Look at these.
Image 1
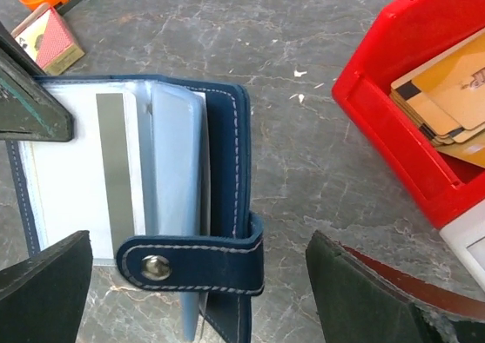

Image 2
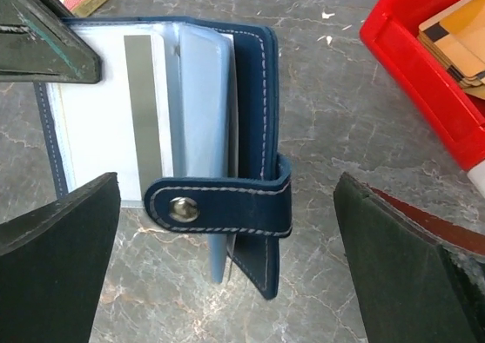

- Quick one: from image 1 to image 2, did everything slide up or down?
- Up
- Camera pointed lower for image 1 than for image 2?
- No
